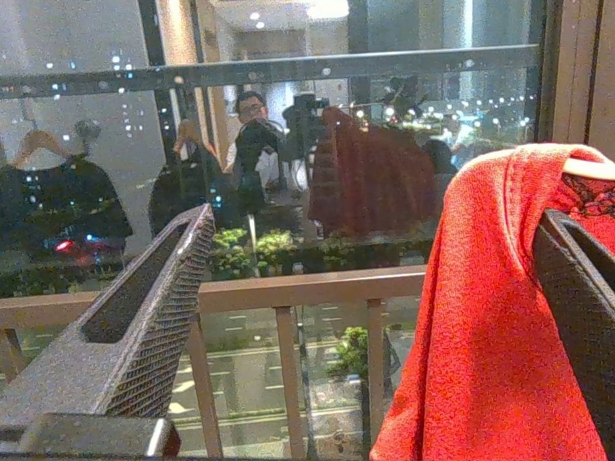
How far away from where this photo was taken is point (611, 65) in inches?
20.65

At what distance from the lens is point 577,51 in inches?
20.75

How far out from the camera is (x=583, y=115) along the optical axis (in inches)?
21.67

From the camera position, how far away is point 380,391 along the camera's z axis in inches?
26.29
